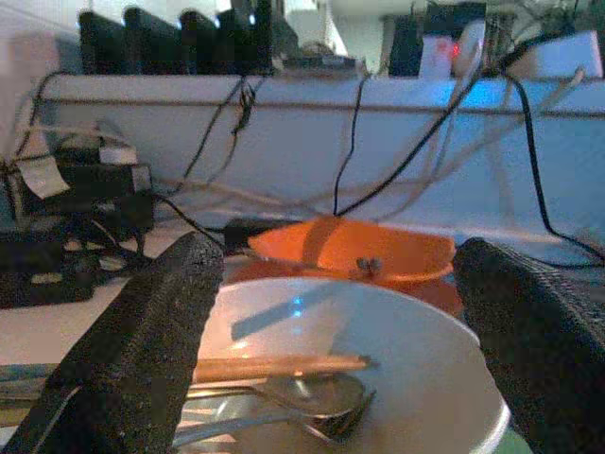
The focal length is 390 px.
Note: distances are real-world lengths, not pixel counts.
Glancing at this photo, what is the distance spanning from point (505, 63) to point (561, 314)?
1.685 feet

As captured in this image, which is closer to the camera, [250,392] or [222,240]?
[250,392]

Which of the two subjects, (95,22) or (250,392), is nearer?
(250,392)

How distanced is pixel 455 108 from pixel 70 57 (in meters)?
0.668

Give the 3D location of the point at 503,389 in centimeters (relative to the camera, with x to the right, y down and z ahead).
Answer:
(4.1, 3.4, 7.9)

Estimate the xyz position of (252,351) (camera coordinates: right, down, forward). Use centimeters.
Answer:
(-3.3, 7.8, 23.8)

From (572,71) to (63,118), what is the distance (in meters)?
0.749

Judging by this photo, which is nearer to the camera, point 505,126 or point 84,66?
point 505,126

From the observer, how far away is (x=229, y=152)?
58.1 centimetres

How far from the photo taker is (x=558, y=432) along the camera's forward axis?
0.204 feet

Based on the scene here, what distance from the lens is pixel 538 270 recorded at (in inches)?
3.00

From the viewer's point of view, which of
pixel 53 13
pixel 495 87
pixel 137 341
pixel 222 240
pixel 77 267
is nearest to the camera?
pixel 137 341

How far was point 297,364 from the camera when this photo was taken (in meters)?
0.204

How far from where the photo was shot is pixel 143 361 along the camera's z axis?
0.063 metres

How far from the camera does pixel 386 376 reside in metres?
0.214

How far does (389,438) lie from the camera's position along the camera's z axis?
0.184 meters

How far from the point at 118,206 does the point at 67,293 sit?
0.192 metres

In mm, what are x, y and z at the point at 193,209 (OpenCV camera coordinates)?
(-179, -27, 612)

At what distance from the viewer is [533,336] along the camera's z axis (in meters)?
0.069

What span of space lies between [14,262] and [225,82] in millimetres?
348

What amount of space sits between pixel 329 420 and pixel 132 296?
155mm

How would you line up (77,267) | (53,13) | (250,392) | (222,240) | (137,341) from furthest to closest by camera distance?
(53,13) → (222,240) → (77,267) → (250,392) → (137,341)

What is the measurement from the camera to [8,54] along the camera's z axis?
588 millimetres
